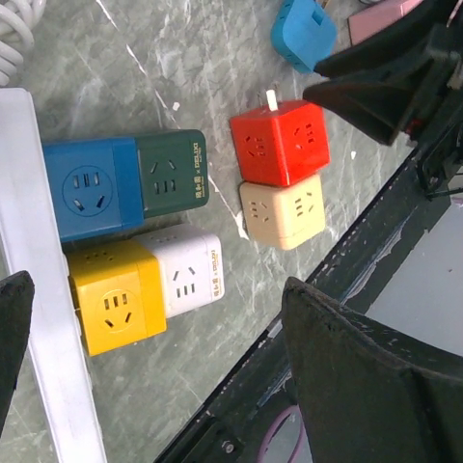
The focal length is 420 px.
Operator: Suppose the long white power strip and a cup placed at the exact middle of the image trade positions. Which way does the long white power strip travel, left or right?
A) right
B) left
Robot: A)
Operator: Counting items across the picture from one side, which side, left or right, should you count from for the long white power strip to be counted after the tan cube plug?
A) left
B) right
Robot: B)
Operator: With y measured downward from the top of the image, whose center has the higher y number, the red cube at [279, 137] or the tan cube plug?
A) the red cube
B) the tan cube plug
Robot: B)
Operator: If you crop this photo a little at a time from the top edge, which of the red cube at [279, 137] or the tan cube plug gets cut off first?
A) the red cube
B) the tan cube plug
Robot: A)
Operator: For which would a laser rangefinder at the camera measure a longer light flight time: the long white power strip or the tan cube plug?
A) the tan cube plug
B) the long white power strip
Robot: A)
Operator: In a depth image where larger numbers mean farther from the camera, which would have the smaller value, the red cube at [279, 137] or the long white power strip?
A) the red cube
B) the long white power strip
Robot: B)
